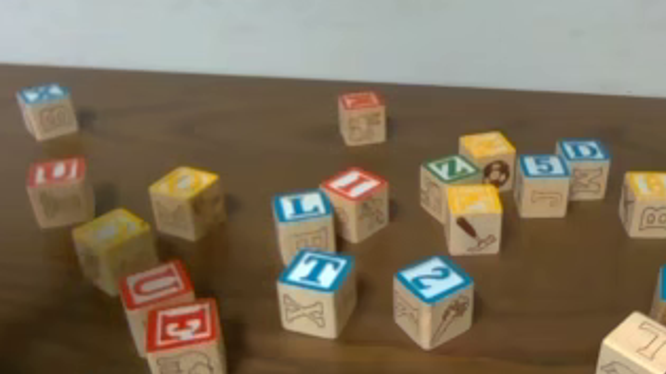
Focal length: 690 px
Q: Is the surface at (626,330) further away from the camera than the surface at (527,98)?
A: Nope.
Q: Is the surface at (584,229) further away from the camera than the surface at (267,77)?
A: Nope.
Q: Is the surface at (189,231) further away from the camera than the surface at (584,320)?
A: Yep.
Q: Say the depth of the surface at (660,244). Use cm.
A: Approx. 39.4 centimeters.
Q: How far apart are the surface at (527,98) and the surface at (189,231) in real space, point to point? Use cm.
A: Approx. 31.7 centimeters.
